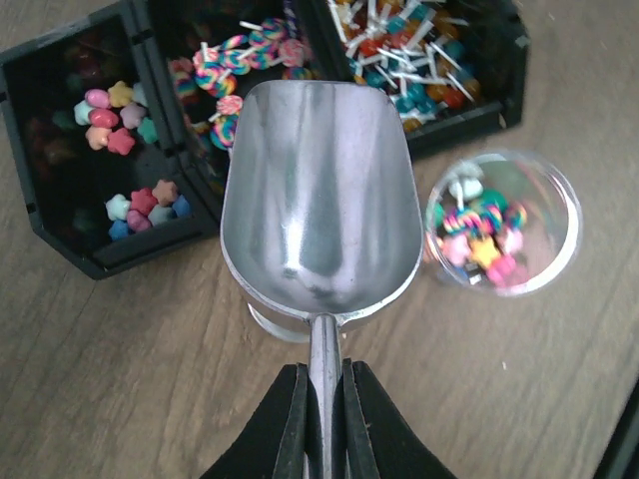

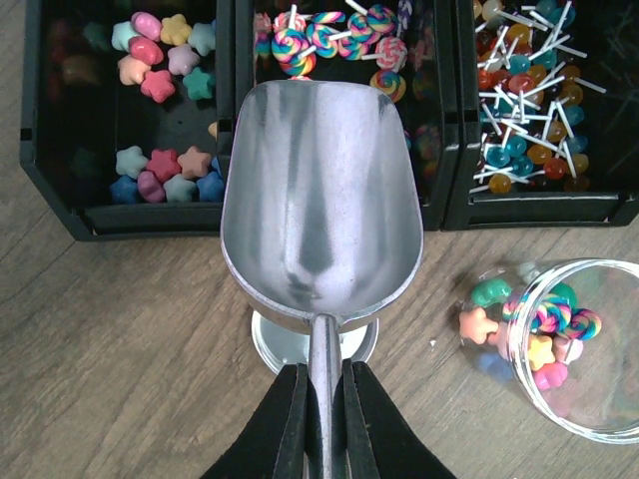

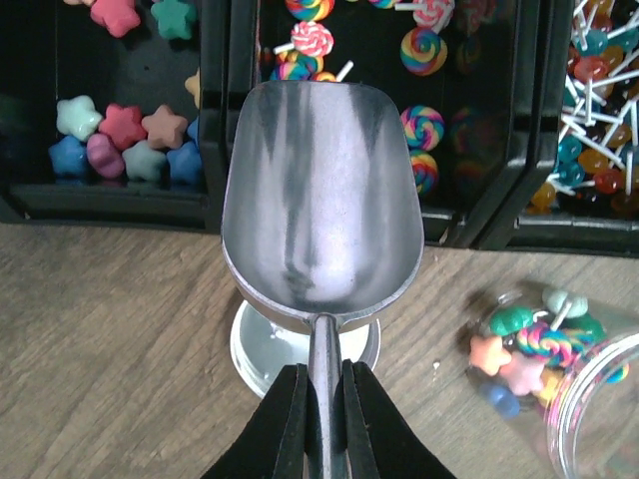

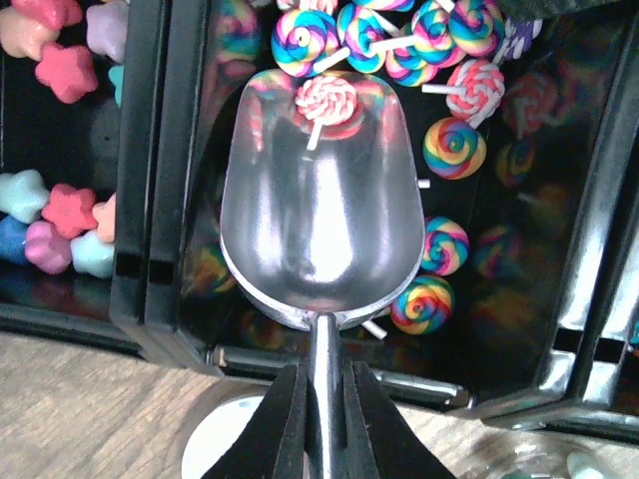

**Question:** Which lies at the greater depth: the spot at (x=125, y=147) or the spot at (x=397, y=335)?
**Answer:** My answer is the spot at (x=397, y=335).

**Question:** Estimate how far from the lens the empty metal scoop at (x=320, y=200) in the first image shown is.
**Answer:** 117 millimeters from the camera.

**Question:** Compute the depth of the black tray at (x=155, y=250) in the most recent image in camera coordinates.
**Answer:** About 106 millimeters.

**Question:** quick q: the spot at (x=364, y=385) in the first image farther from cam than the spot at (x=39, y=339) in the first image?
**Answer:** Nope

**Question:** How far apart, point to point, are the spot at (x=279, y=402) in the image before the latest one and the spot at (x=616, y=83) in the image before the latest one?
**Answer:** roughly 257 millimeters

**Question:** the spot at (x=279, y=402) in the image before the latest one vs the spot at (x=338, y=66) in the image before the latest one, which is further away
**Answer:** The spot at (x=338, y=66) in the image before the latest one.

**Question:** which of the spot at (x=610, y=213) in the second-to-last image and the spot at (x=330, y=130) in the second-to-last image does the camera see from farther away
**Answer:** The spot at (x=610, y=213) in the second-to-last image is more distant.

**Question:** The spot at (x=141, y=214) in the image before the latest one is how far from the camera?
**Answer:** Close to 192 millimeters.

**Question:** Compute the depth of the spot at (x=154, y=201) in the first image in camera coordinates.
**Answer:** Its depth is about 340 millimeters.

